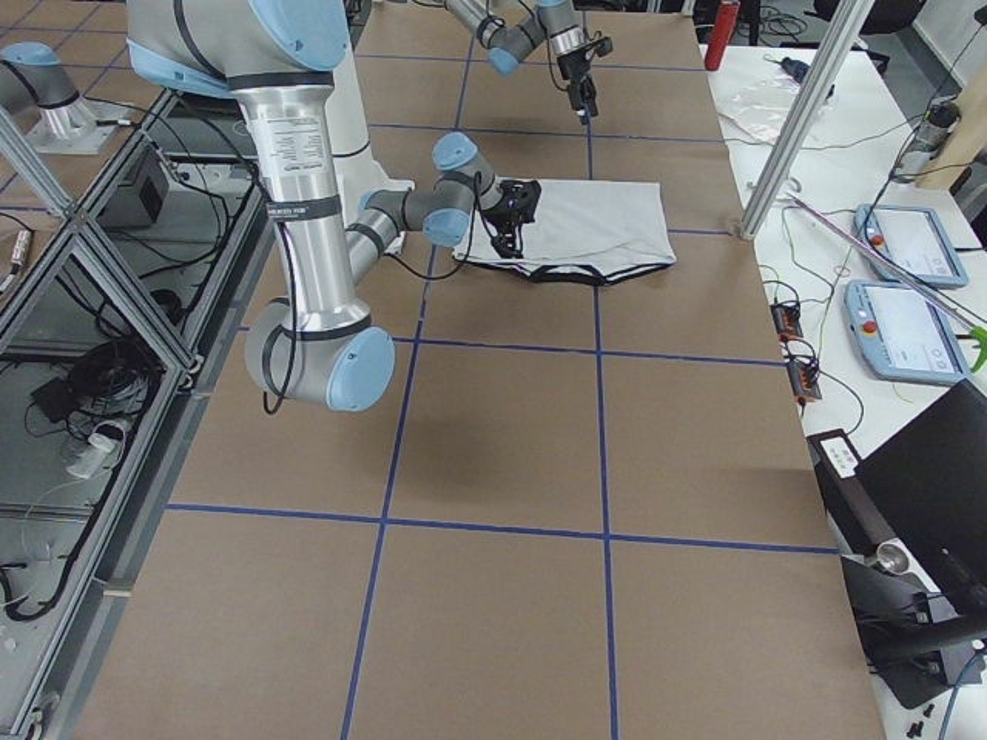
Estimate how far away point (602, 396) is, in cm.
117.8
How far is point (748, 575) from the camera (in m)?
0.969
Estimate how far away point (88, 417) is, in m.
1.944
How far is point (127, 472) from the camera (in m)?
1.854
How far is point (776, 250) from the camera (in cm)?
156.5
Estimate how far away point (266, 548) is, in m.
0.997
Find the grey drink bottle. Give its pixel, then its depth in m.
(943, 117), 1.582 m
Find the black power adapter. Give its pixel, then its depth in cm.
(56, 400), 197.9 cm
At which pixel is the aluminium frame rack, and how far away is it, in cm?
(127, 301), 179.5 cm
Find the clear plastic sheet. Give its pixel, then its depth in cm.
(762, 102), 197.2 cm
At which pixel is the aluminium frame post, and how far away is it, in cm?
(852, 25), 101.2 cm
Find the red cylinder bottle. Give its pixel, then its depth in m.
(724, 23), 1.990 m
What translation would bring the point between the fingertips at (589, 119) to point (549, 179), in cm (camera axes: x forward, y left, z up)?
7.6, 9.7, -13.2
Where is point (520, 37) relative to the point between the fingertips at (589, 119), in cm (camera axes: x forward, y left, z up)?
-4.2, 18.3, 18.9
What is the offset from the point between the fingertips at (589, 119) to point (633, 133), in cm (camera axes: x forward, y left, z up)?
22.8, -16.9, 5.5
